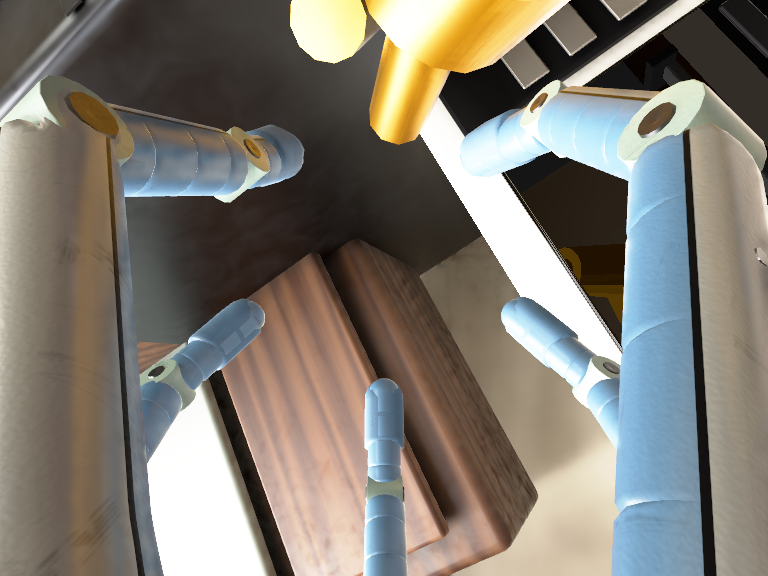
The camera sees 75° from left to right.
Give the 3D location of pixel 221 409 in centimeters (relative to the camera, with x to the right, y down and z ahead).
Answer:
(-32.7, 24.5, 100.7)

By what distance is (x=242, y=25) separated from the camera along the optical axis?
1.538ft

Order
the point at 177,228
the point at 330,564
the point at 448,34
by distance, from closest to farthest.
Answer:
1. the point at 448,34
2. the point at 177,228
3. the point at 330,564

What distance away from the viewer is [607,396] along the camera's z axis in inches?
5.62

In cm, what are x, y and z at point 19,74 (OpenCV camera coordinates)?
(-31.4, -18.4, 43.1)

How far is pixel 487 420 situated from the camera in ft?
3.331

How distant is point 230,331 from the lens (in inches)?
6.57

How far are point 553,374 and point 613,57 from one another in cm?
84.6

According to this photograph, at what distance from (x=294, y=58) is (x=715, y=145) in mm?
535

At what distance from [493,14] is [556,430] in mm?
1157

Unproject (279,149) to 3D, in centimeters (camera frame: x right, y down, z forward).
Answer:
(-2.7, -3.6, 13.1)

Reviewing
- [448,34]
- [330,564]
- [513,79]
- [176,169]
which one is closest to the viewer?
[176,169]

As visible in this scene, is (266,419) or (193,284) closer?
(193,284)

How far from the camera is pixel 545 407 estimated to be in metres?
1.197

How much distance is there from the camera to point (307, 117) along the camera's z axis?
61.2 cm

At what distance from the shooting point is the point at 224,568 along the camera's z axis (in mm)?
888

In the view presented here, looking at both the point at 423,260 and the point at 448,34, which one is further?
the point at 423,260

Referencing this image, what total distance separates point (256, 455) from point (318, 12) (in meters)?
0.792

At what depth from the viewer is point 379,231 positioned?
3.167 ft

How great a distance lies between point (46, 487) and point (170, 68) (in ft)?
1.706

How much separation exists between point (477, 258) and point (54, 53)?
3.443 ft

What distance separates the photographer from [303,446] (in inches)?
33.87

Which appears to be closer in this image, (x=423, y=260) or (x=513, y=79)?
(x=513, y=79)
